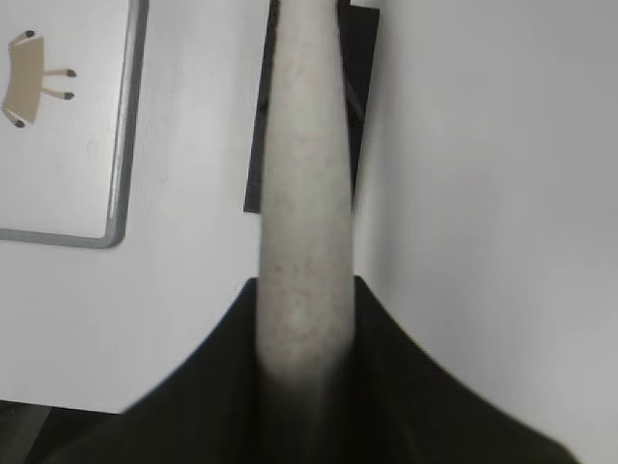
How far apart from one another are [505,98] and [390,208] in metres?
0.116

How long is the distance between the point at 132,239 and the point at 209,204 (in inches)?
2.38

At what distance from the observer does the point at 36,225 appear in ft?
1.109

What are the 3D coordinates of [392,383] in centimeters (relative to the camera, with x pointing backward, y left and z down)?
(-7.3, -1.2, 2.6)

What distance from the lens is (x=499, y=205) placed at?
35.4cm

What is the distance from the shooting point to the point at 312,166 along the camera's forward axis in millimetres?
89

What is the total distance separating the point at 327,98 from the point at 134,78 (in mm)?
284

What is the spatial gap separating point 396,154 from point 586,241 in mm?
158

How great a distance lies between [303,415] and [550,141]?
33.2 cm

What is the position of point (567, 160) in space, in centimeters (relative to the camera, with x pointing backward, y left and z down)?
(-35.3, -18.9, -3.9)

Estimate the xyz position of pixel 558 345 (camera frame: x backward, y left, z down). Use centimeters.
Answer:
(-36.3, -18.8, 10.0)

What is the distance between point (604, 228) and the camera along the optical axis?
14.08 inches

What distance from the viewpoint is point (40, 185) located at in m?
0.336

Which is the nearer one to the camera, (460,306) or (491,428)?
(491,428)

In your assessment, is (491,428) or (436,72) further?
(436,72)

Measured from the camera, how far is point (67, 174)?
1.102 ft

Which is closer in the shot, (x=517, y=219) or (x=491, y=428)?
(x=491, y=428)

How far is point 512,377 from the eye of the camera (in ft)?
1.194

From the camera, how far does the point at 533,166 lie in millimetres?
353

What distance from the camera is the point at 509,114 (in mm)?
349

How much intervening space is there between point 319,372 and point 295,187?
0.112 feet
